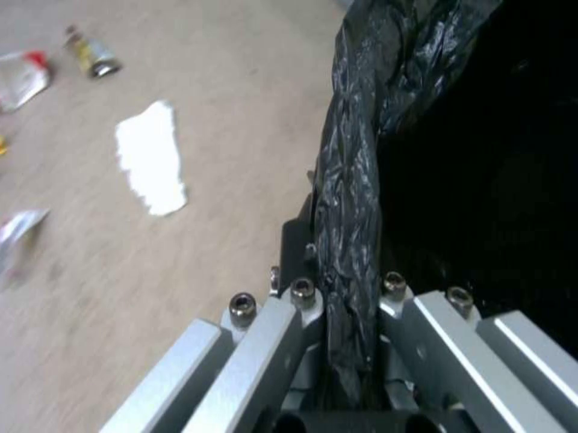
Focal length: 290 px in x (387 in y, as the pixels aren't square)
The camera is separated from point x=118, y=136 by 60 centimeters.
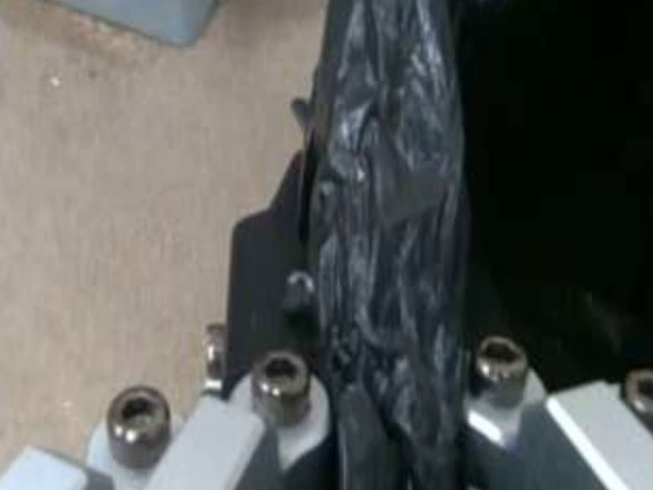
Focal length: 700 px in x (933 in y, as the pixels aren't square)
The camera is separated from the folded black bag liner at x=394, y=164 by 11 centimeters.
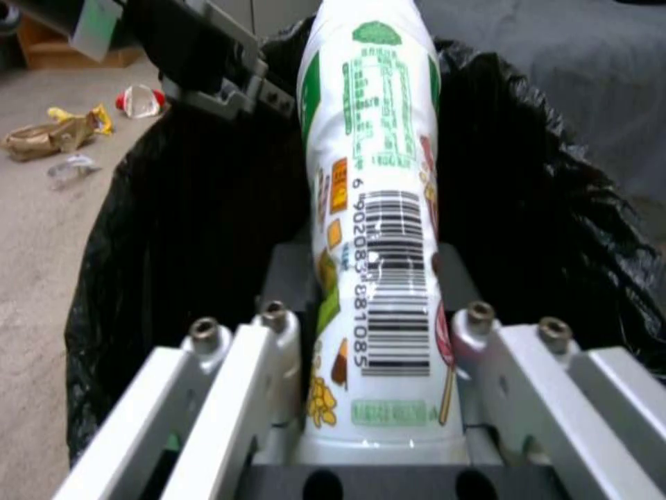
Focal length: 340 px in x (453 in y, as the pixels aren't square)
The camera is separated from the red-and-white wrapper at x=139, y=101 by 117 centimeters.
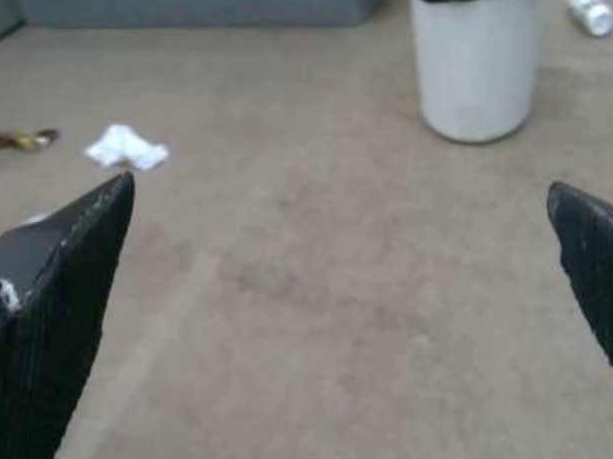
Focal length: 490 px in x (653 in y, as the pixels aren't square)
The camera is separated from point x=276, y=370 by 67 centimeters.
